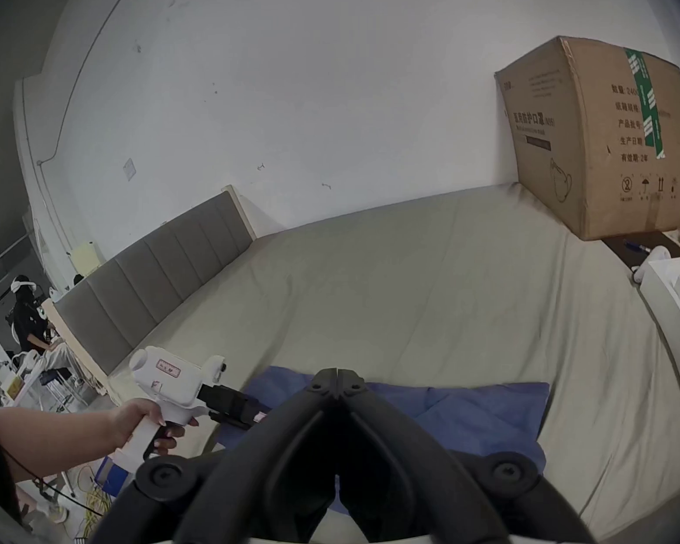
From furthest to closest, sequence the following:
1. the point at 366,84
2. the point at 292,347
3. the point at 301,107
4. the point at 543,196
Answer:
the point at 301,107
the point at 366,84
the point at 543,196
the point at 292,347

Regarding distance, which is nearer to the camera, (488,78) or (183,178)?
(488,78)

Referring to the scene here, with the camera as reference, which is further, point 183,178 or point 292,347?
point 183,178

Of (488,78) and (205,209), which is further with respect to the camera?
(205,209)

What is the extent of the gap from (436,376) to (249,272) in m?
0.87

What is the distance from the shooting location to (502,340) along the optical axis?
1.096 feet

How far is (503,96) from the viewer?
718 mm

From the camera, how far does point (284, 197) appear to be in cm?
133.6

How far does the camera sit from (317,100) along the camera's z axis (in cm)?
99.0

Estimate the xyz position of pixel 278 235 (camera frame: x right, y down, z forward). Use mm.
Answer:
(-346, -204, 1363)

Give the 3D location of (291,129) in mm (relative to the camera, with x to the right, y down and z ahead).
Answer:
(-240, -717, 1106)

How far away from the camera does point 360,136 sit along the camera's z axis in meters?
1.04

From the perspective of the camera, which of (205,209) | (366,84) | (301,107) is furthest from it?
(205,209)

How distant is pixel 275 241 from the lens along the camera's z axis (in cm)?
126.9

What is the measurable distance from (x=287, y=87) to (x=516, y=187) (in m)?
1.15

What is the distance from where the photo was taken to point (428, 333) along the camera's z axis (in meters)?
0.41

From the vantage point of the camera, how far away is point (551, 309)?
1.088 ft

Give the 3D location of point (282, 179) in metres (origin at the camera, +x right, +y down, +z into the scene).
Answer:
(-0.314, -0.510, 1.278)

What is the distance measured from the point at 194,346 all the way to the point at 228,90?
4.321 feet

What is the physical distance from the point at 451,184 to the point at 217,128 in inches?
52.54

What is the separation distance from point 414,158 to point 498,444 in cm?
109.7

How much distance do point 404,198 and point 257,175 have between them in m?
0.83

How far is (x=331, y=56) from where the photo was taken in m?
0.85
